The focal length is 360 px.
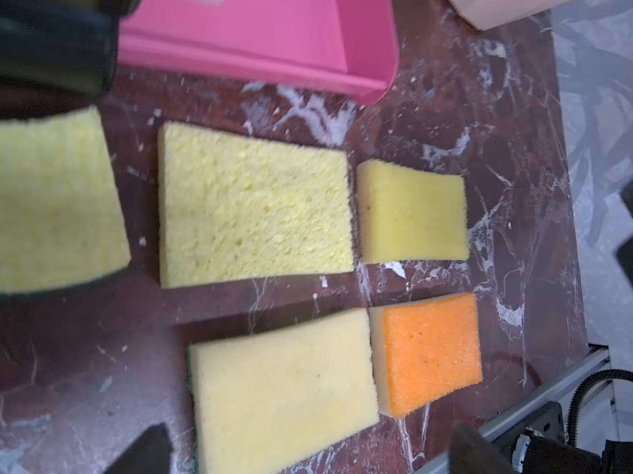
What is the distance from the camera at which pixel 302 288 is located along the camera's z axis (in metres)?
0.237

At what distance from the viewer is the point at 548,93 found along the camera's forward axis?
1.716 feet

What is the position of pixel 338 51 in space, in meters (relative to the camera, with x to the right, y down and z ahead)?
(0.016, -0.128, 0.267)

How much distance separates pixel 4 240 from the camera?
12.9 centimetres

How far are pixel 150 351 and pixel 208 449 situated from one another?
5.2cm

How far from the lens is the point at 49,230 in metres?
0.137

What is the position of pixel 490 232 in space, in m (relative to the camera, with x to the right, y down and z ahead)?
(0.185, -0.004, 0.391)

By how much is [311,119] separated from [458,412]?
272 millimetres

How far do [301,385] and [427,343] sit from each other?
0.118 m

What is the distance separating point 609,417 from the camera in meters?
0.545

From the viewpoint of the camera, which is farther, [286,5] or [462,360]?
[462,360]

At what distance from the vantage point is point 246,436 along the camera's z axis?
0.182 meters

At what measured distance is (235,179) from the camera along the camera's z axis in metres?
0.197

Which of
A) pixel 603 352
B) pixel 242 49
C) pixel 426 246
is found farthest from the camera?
pixel 603 352

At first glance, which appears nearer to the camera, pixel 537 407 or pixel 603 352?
pixel 537 407

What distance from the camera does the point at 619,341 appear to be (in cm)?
56.6

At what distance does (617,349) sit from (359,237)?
551 millimetres

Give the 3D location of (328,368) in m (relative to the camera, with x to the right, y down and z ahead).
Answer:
(0.007, 0.075, 0.217)

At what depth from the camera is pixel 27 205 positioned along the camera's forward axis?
0.134 m

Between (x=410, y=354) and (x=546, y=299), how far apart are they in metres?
0.293

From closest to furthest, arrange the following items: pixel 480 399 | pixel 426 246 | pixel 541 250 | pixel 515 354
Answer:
pixel 426 246 < pixel 480 399 < pixel 515 354 < pixel 541 250

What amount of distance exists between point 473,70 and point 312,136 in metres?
0.249

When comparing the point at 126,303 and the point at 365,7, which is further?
the point at 365,7
